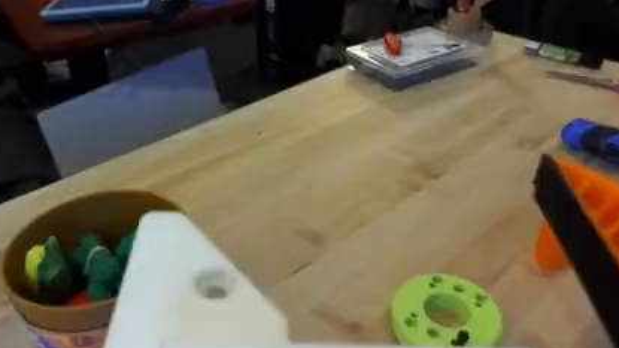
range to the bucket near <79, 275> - 429 mm.
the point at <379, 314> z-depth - 479 mm.
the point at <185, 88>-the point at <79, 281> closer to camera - The point at <79, 281>.
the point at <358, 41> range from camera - 2621 mm.
